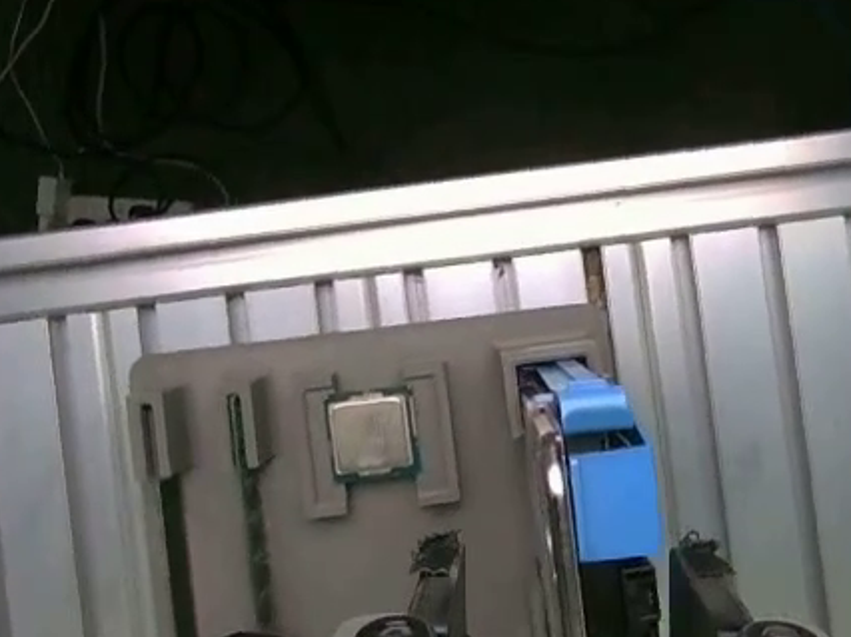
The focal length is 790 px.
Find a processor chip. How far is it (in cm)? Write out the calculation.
Location: (370, 426)
Edge pixels: (329, 440), (413, 430)
Span in the image = √((413 - 329)² + (440 - 430)²) = 85 px
Real span ≈ 3.5 cm
Distance from the camera = focal length · real span / span in the image = 790 · 3.5 / 85 = 32.5 cm
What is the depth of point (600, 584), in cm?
19.2
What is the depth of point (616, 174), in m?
0.350
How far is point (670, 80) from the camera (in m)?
1.180
